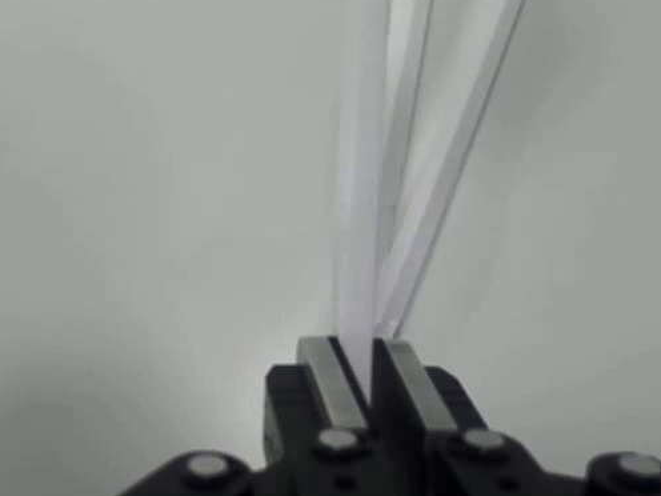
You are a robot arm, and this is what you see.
what is distance between the spot at (337, 116) and the spot at (417, 66)
Measure in centimetres. Tell me briefly.
Roughly 2.2 centimeters.
For the log: distance between the spot at (196, 476) and the spot at (165, 110), in centimetres? Tell me briefly.
Around 12.0 centimeters, point to point.
Say the depth of the spot at (417, 66). Measure in centimetres. Tell me briefly.
22.5 centimeters.
Is it the case that the spot at (265, 44) is closer to the camera than the spot at (196, 476)?
No
I'd like the distance from the camera to the spot at (136, 439). Measure in centimetres. Tell me briefly.
About 24.4 centimeters from the camera.
Let me check the distance from the spot at (265, 44) to the spot at (136, 439). Measure in centimetres. Tell me briefly.
Looks like 11.1 centimeters.
Can you tell how far the spot at (337, 116) is from the camera, in centimetres? Tell me briefly.
22.5 centimeters or so.
What distance is the spot at (592, 163) from the camera at, in centimetres? Answer in a sentence.
The camera is 24.5 centimeters from the spot at (592, 163).
